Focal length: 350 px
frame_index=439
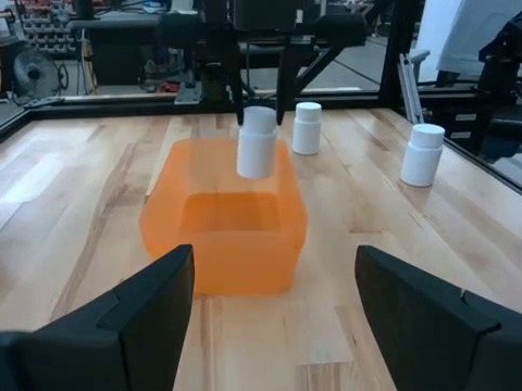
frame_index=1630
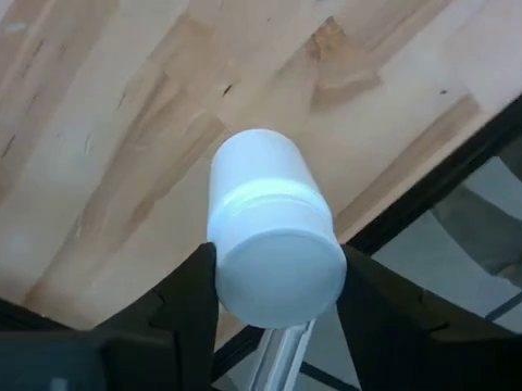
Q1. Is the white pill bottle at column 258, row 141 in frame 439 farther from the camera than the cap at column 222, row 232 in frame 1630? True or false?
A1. True.

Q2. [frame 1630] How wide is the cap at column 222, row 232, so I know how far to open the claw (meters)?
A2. 0.033

